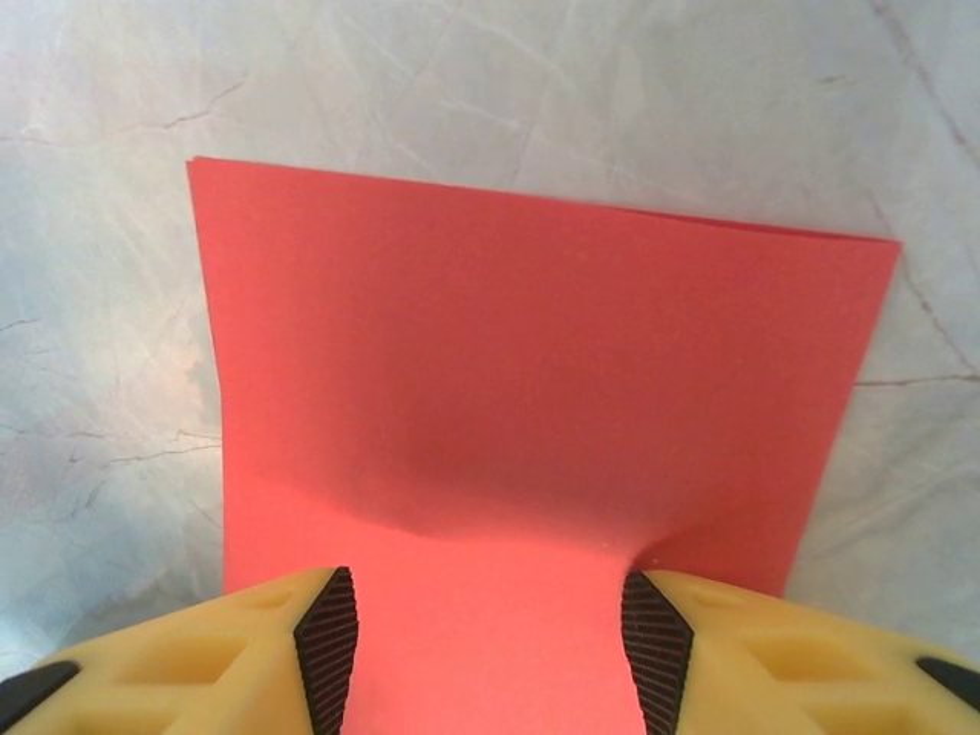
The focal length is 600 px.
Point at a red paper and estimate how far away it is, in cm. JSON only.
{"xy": [495, 398], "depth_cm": 8.6}
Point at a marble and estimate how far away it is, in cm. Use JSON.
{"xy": [807, 114], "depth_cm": 6.0}
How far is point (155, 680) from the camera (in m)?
0.065
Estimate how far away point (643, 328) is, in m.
0.074
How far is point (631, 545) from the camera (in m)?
0.087
